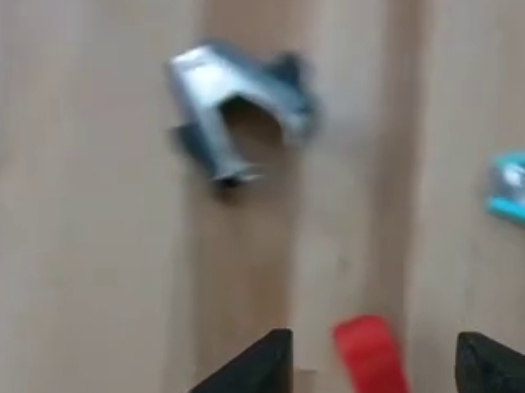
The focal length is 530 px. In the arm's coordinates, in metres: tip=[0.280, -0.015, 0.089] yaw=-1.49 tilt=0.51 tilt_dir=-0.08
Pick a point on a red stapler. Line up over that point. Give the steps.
Red stapler: pixel (371, 371)
Going straight down, the gripper lands at: (342, 361)
Gap right in the image ≈ 0.010 m
Gap up in the image ≈ -0.004 m
Image right, in the arm's axes = (cos(yaw), sin(yaw)) = (cos(-1.49), sin(-1.49)) = (0.081, -0.997)
Image up, in the arm's axes = (-sin(yaw), cos(yaw)) = (0.997, 0.081)
Move = gap right × image right + gap up × image up = 0.010 × (0.081, -0.997) + (-0.004) × (0.997, 0.081) = (-0.003, -0.010) m
Goal = tip + move = (0.280, -0.015) + (-0.003, -0.010) = (0.277, -0.025) m
Length of the move = √((-0.003)² + (-0.010)²) = 0.010 m
Lined up before moving (within 0.02 m)? 0.010 < 0.02, so yes
